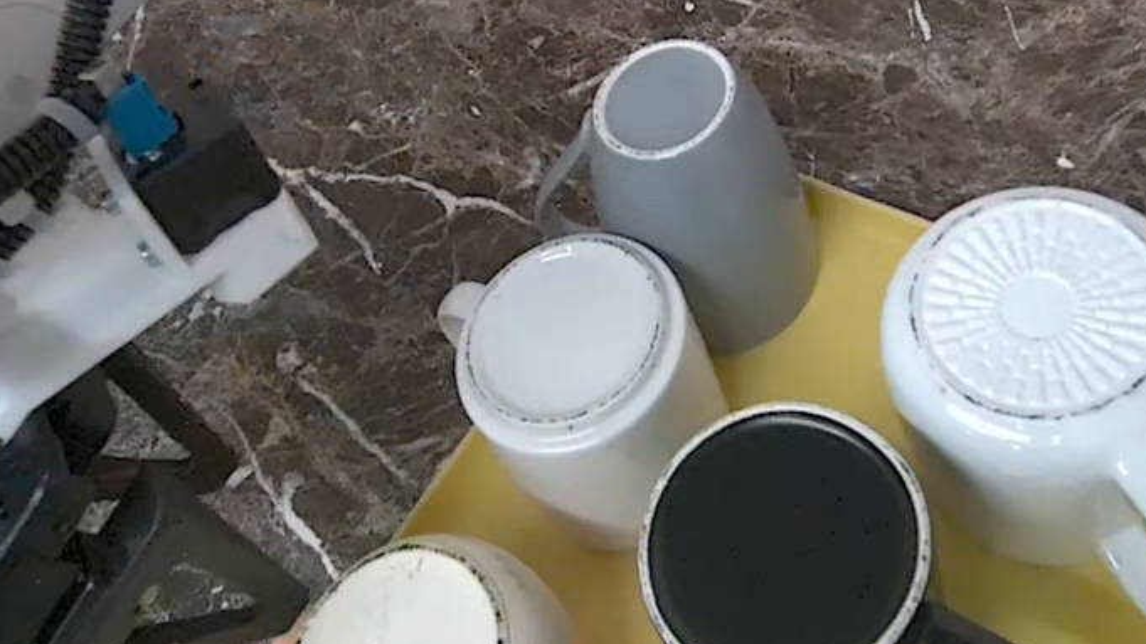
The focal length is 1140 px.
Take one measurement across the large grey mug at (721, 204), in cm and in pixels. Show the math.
Physical size ≈ 10.9 cm
Edges: (588, 111), (815, 271)
Apparent size = √((815 - 588)² + (271 - 111)²) = 278 px
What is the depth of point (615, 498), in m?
0.39
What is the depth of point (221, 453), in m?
0.40
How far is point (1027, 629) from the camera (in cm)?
36.6
